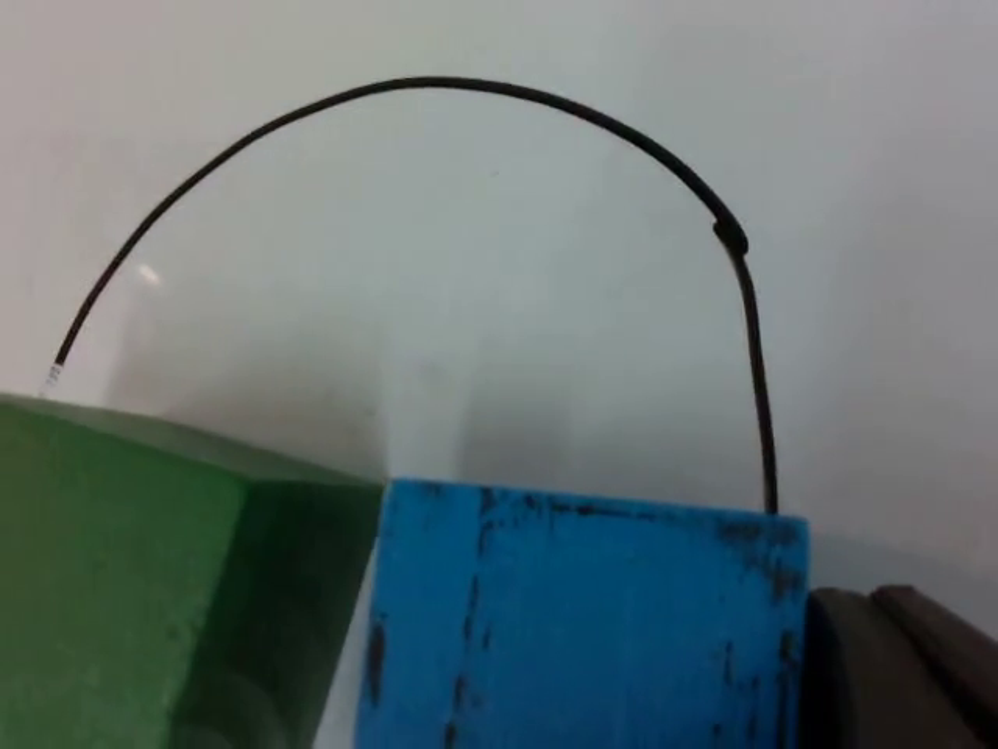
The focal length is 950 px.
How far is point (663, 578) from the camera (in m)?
0.106
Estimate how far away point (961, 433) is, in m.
0.148
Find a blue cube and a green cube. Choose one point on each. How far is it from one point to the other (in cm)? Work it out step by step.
Blue cube: pixel (576, 623), depth ≈ 10.4 cm
Green cube: pixel (141, 576), depth ≈ 12.1 cm
Gap in the image plane ≈ 5.4 cm
Depth gap = 12.1 - 10.4 = 1.7 cm
Straight-line distance = sqrt(gap in the image plane^2 + depth gap^2) = sqrt(5.4^2 + 1.7^2) = 5.7 cm
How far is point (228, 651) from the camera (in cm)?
12.5
